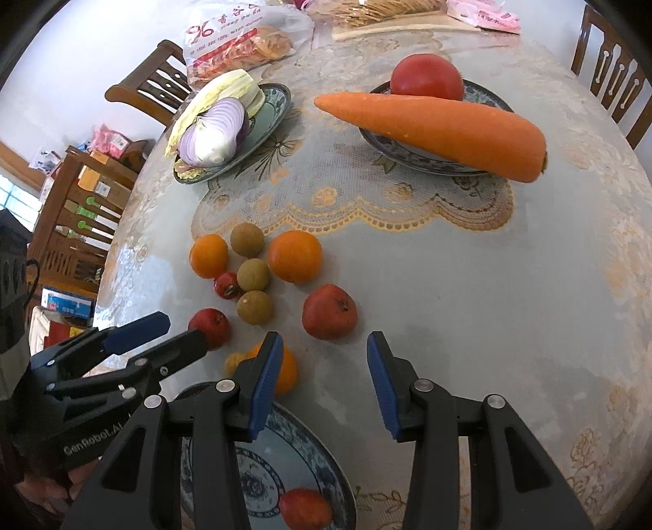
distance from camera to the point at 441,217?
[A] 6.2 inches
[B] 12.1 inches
[A]
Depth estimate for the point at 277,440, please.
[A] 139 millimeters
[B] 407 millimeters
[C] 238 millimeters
[A]
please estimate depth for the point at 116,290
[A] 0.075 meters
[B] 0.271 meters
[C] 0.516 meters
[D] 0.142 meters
[B]
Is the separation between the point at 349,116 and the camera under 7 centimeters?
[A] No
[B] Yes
[A]
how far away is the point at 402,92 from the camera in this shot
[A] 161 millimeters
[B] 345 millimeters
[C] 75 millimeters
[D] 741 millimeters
[A]
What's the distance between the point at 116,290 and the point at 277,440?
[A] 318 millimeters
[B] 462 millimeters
[A]
